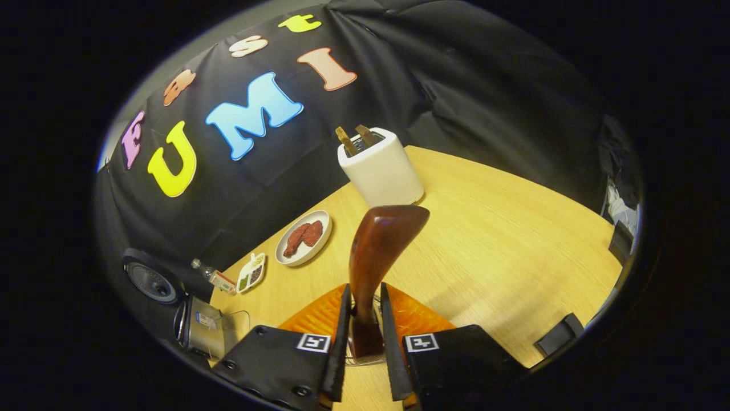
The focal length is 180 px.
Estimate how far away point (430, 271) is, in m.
0.233
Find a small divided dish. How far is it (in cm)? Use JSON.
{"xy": [251, 272], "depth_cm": 48.9}
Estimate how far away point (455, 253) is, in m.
0.233
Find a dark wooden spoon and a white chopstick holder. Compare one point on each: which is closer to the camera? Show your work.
Dark wooden spoon: pixel (383, 234), depth ≈ 7.6 cm
White chopstick holder: pixel (380, 168), depth ≈ 29.5 cm
Depths: 7.6 < 29.5
Closer to the camera: dark wooden spoon
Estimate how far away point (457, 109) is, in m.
0.584
